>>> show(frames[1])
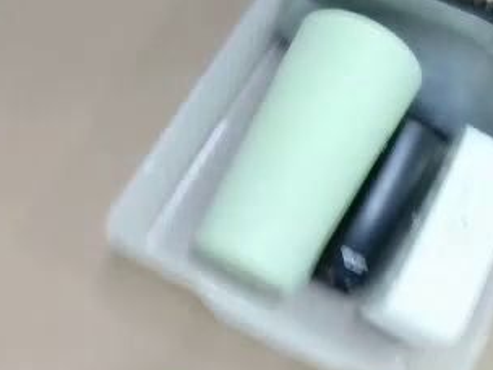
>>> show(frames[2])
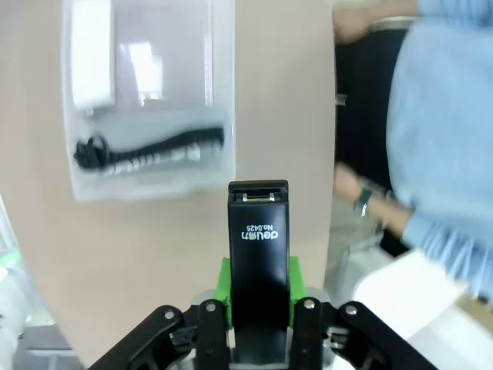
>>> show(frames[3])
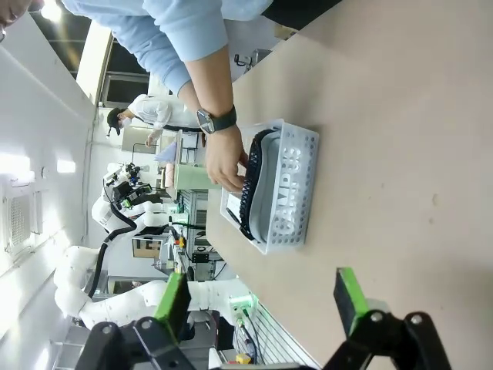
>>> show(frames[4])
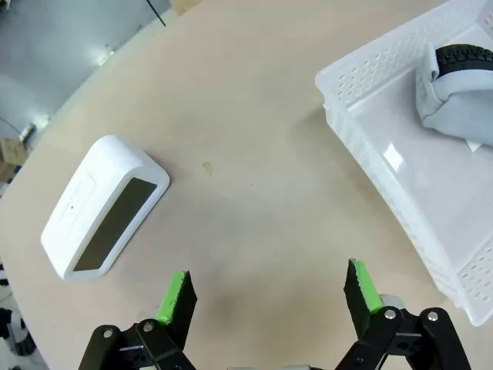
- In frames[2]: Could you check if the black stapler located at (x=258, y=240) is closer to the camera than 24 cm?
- Yes.
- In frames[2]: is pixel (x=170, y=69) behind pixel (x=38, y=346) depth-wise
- No.
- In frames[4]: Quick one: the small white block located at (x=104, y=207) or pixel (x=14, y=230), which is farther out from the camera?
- Pixel (x=14, y=230).
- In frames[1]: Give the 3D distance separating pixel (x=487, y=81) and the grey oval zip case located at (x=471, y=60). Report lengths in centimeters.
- About 1.7 cm.
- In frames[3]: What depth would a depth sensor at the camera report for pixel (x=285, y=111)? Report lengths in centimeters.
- About 55.3 cm.
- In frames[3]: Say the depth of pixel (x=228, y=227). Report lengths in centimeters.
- About 86.4 cm.
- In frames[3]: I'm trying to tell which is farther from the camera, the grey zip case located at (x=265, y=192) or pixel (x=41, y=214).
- Pixel (x=41, y=214).
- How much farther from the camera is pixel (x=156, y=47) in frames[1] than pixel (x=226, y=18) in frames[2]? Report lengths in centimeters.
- 9.8 cm.
